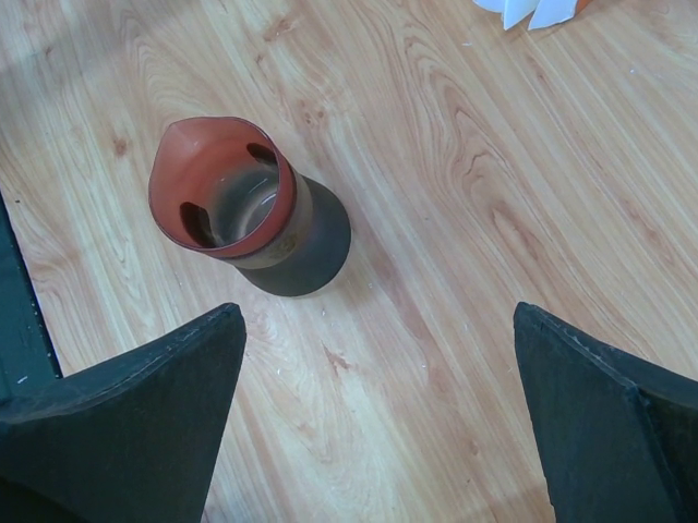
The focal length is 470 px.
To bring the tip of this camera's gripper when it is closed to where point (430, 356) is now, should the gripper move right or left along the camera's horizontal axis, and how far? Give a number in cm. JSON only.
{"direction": "right", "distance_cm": 5.4}

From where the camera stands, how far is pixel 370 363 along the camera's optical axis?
33.7 centimetres

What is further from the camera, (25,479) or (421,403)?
(421,403)

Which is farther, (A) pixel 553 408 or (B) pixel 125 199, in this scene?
(B) pixel 125 199

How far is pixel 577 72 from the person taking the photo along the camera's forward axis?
34.2 centimetres

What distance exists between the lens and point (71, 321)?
0.393 meters

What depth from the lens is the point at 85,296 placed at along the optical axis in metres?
0.394

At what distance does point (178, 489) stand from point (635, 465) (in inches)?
3.58

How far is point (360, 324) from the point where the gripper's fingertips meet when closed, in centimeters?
19.6

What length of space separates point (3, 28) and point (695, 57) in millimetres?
604

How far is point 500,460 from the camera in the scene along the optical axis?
1.008 feet

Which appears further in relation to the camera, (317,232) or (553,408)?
(317,232)

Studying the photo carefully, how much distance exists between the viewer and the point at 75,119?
428 mm

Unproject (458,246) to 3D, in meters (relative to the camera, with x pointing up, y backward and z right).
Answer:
(0.011, -0.338, 0.081)

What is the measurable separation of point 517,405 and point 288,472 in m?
0.167

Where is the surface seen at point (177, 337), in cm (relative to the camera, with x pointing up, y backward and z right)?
(-1.8, -11.4, -4.1)

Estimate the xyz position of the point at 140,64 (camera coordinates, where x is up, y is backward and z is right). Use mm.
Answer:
(175, -424, -184)

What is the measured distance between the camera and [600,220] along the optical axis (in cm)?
32.0

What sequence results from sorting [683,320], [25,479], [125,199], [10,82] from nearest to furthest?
[25,479]
[683,320]
[125,199]
[10,82]

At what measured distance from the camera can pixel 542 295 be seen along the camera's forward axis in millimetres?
320

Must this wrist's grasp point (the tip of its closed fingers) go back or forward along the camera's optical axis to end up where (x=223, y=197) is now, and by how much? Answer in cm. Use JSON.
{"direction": "forward", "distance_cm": 15.4}

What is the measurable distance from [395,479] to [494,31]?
346mm

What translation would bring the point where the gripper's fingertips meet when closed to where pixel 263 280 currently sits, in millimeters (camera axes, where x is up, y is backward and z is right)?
(4, -178, -62)

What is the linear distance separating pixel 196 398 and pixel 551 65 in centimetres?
35.3

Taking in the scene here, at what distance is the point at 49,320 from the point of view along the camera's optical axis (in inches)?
15.62

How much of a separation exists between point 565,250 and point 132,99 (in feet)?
1.247

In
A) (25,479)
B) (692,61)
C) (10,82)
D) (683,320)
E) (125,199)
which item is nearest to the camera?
(25,479)
